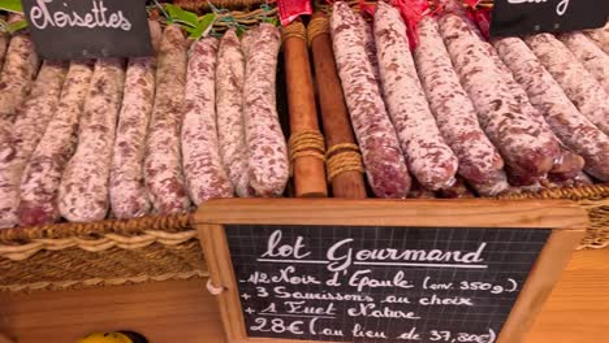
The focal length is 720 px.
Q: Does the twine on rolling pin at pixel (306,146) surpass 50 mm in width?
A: nope
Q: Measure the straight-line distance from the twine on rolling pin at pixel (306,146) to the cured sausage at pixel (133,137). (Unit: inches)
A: 7 in
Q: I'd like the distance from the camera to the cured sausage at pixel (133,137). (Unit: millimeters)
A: 680 mm
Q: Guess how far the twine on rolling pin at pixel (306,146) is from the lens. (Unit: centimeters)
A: 64 cm
